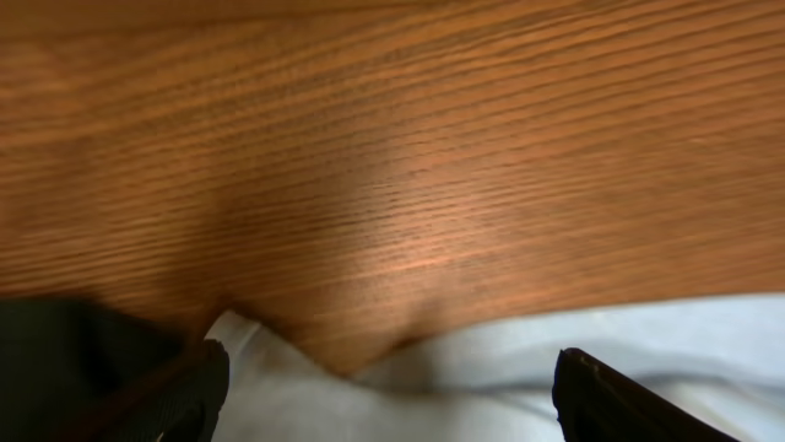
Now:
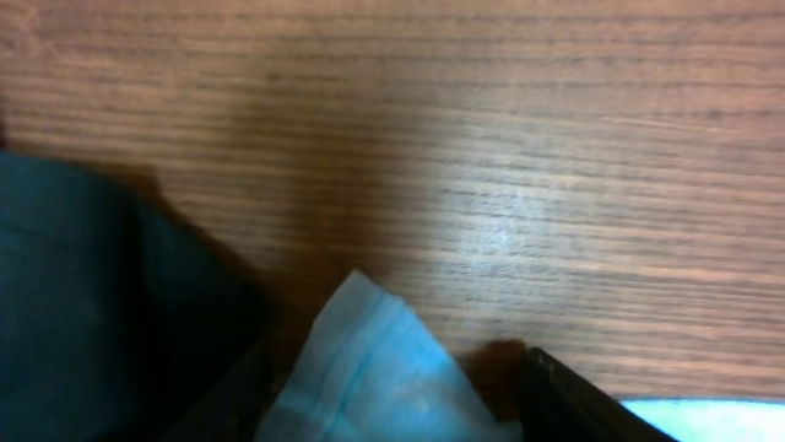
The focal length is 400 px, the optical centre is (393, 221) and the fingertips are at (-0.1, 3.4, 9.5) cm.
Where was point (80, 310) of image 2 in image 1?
[58, 375]
